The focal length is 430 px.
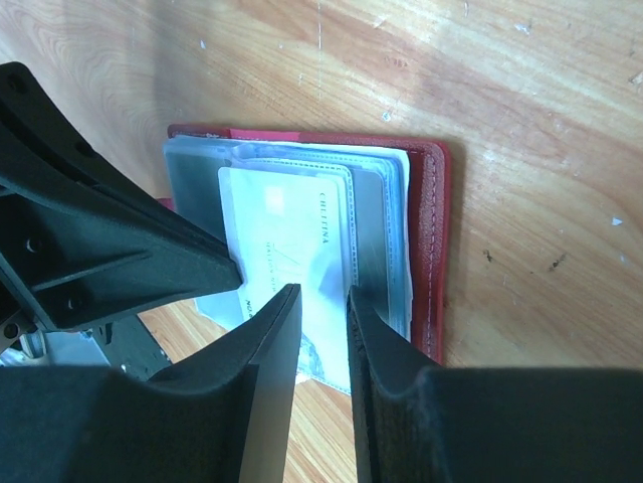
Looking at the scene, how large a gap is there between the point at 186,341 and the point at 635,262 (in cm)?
27.2

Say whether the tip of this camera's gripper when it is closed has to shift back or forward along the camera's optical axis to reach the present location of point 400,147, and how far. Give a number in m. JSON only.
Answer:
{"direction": "back", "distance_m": 0.018}

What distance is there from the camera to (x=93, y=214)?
0.163 meters

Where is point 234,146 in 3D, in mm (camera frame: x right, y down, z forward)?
(-34, -37, 170)

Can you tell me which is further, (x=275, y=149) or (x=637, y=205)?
(x=275, y=149)

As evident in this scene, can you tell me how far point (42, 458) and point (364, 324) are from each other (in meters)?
0.079

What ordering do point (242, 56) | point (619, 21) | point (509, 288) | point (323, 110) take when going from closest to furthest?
point (619, 21)
point (509, 288)
point (323, 110)
point (242, 56)

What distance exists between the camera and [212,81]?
0.193 m

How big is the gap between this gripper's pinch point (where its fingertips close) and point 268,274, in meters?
0.034

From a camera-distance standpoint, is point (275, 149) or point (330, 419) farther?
point (330, 419)

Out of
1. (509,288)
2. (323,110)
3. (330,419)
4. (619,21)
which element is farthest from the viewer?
(330,419)

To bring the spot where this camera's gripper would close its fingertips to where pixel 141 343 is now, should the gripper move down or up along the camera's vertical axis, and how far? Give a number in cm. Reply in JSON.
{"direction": "down", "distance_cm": 6.8}

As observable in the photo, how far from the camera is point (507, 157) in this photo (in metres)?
0.110

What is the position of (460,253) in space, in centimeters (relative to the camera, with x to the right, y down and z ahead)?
(4.2, 0.3, 12.8)

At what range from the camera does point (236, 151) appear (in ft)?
0.553

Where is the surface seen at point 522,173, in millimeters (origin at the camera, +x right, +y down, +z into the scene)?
(52, -17, 108)

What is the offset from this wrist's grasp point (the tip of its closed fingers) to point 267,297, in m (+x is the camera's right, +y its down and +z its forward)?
(-0.022, 0.005, 0.033)

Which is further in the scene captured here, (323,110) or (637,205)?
(323,110)

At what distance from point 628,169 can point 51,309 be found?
20.4cm

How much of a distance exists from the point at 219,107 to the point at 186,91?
28 millimetres

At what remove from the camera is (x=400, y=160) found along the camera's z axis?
0.415ft

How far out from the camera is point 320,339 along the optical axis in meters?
0.169

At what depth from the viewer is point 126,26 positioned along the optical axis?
23.6 centimetres

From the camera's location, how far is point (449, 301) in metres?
0.136

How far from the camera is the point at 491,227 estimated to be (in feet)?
0.388

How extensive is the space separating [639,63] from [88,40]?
11.81 inches

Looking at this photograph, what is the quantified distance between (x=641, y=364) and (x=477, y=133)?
7.0 centimetres
